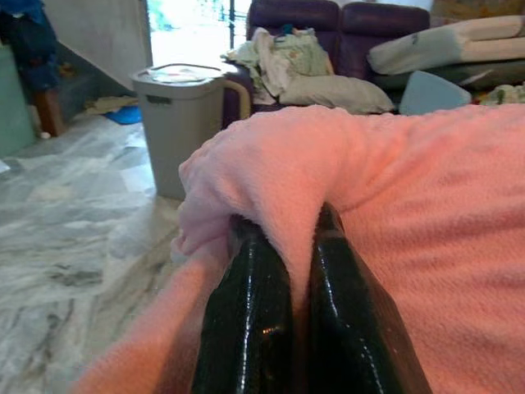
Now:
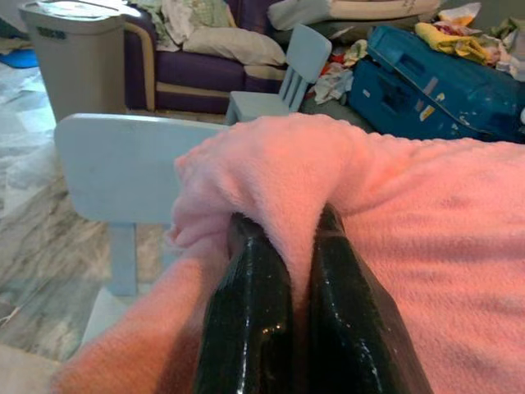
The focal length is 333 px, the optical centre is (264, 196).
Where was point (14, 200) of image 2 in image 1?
[112, 272]
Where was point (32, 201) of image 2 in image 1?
[129, 274]
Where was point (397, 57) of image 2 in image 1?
out of view
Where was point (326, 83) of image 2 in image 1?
hidden
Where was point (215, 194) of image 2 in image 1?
moved
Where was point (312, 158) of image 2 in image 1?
moved
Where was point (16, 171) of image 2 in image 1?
[117, 236]
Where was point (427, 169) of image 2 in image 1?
moved
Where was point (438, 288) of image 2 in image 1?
moved
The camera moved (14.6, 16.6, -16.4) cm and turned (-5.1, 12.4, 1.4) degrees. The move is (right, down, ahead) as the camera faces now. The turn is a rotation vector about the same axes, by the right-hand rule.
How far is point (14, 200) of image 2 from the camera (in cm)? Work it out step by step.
In image 1: (112, 272)
Lens distortion: small
Without the rotation = (112, 272) rotated by (5.1, -12.4, -1.4) degrees = (20, 254)
Shift in y = 254 - 200 = 54 px
Pixels from centre = 254 - 196 = 58 px
Depth = (focal length × move down - pixels from centre × move ahead) / shift = (333 × 16.6 - 58 × (-16.4)) / 54 = (5527.8 - (-951.2)) / 54 = 6479 / 54 = 120.0 cm
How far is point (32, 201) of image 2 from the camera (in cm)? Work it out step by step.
In image 1: (129, 274)
Lens distortion: small
Without the rotation = (129, 274) rotated by (5.1, -12.4, -1.4) degrees = (41, 255)
Shift in y = 255 - 201 = 54 px
Pixels from centre = 255 - 196 = 59 px
Depth = (focal length × move down - pixels from centre × move ahead) / shift = (333 × 16.6 - 59 × (-16.4)) / 54 = (5527.8 - (-967.6)) / 54 = 6495.4 / 54 = 120.3 cm
